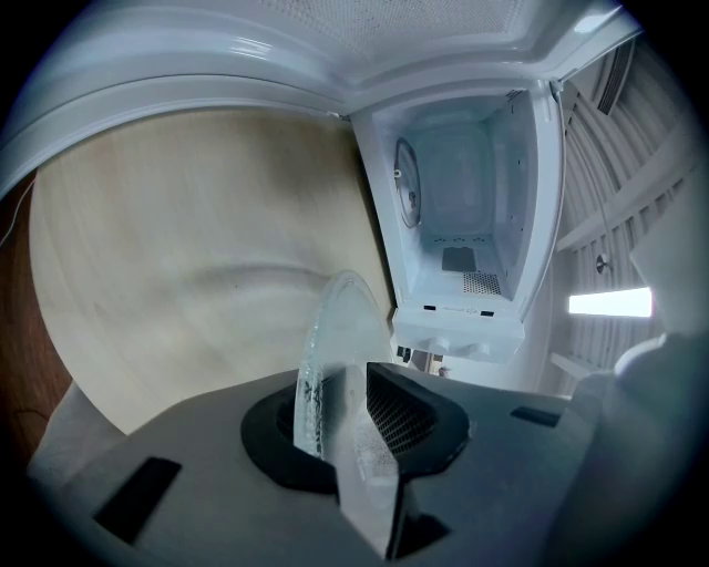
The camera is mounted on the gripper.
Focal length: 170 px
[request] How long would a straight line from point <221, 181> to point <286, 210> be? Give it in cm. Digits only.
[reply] 5.6
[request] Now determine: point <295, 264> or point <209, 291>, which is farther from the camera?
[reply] point <295, 264>
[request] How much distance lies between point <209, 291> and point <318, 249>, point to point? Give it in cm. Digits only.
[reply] 10.4
